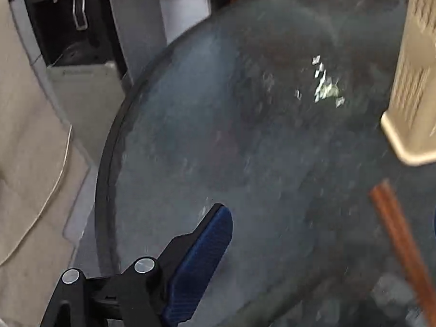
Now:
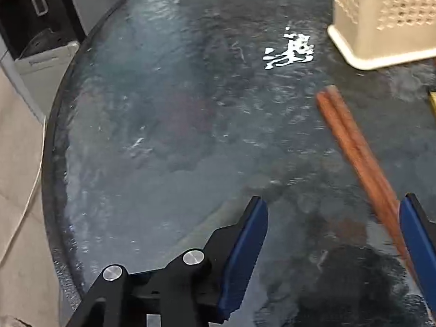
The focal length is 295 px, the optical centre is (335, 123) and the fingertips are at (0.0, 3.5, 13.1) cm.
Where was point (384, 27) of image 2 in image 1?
out of view
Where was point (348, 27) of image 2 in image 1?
[403, 125]
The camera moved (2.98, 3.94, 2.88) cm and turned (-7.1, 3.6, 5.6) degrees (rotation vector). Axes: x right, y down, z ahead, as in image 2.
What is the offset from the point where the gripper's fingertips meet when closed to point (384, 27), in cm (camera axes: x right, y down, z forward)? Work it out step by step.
In image 1: out of view, so can't triangulate
Depth by eye ≈ 19.9 cm
Right of the camera ≈ 3.5 cm
Down from the camera ≈ -6.9 cm
From the fingertips = (right, down, depth) − fingertips = (3.5, -6.9, 19.9) − (0.0, 3.5, 13.1) = (3.5, -10.4, 6.8) cm
Between the fingers? no
